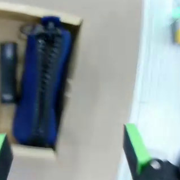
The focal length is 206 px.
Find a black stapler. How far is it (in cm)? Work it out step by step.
Location: (7, 73)
Opposite edges: (8, 41), (8, 102)
Apparent span = 102 − 41 = 61 px
Actual span ≈ 10.8 cm
Depth = focal length × actual span / apparent span = 206 × 10.8 / 61 = 36.5 cm
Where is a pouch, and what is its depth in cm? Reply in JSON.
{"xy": [42, 83], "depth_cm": 29.6}
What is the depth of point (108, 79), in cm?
43.2
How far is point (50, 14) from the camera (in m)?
0.322
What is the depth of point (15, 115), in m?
0.349
